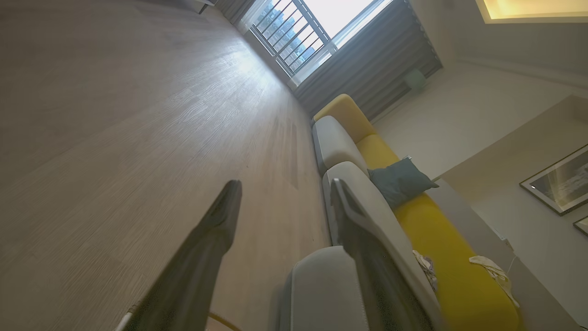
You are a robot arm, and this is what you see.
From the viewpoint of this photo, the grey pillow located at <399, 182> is 1.889 m away.
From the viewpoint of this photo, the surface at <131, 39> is 1.047 m away.
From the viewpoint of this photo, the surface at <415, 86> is 3.276 m away.
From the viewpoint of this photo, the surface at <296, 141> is 2.130 m away.
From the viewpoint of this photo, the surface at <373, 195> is 1.539 m away.
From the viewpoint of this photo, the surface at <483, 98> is 2.407 m away.
